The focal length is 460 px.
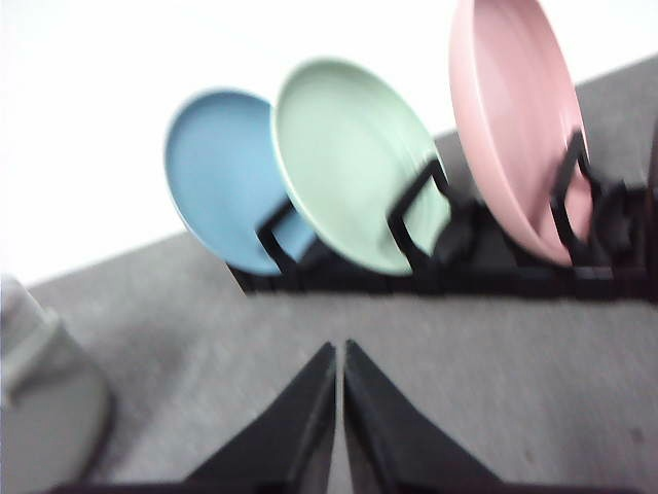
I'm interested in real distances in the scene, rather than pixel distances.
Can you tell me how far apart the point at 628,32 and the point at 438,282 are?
485 mm

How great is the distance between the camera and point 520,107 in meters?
0.360

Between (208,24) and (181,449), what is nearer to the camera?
(181,449)

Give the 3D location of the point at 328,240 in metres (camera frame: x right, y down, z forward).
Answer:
(-0.007, -0.004, 0.351)

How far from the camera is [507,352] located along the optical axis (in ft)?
0.994

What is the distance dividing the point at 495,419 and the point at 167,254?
61.8 centimetres

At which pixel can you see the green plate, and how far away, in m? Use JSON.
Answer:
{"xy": [356, 164], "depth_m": 0.434}

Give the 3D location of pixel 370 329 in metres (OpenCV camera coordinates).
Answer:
(0.027, 0.069, 0.380)

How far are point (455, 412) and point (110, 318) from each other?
512mm

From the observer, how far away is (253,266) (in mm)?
472

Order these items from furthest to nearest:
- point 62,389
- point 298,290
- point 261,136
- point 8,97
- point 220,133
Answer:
point 8,97 → point 261,136 → point 220,133 → point 298,290 → point 62,389

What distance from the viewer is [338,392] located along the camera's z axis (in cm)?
29.0

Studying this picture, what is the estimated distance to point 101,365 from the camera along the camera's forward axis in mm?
523

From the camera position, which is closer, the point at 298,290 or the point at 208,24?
the point at 298,290

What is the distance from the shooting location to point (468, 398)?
0.286m

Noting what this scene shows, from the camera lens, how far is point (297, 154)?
1.253ft

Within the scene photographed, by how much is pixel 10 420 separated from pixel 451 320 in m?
0.316

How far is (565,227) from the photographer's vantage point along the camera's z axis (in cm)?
29.9
